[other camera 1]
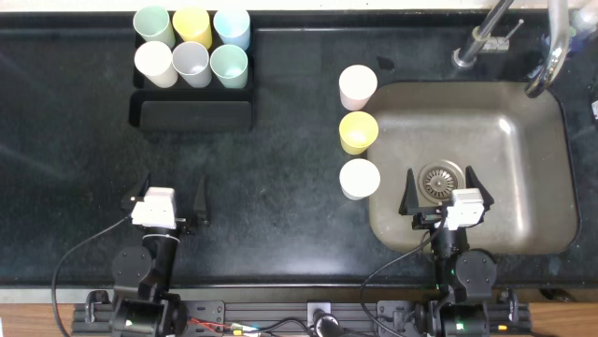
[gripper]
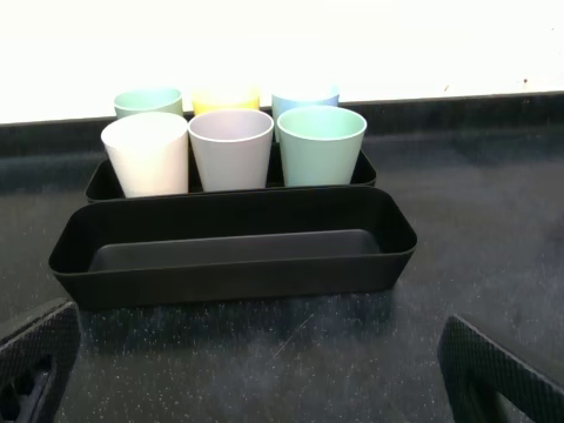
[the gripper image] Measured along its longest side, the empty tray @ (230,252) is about 266 mm.
